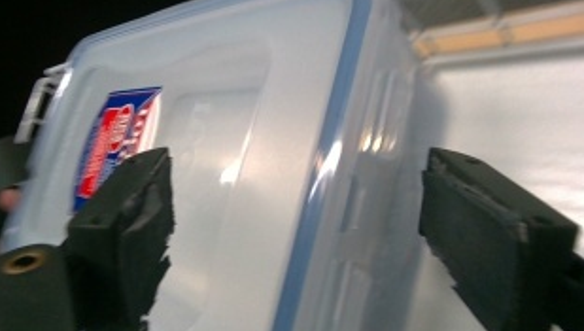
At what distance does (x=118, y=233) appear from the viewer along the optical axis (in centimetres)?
6.8

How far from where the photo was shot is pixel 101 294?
0.070 metres

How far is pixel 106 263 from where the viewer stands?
0.223 feet

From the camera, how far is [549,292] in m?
0.075

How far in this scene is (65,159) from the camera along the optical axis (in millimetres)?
179

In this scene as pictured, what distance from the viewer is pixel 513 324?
0.252 ft

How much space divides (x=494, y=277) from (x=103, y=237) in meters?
0.071

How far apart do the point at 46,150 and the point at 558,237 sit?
0.198 meters

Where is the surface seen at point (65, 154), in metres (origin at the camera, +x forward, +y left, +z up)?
(0.180, 0.104, 0.005)

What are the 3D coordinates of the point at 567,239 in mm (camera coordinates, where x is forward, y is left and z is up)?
(71, -45, -12)

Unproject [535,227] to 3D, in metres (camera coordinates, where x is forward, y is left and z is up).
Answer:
(0.071, -0.040, -0.010)

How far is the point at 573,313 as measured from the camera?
0.233 feet

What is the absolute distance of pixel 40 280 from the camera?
0.195ft

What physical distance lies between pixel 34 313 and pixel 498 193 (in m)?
0.081

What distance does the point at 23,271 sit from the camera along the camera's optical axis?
2.41 inches
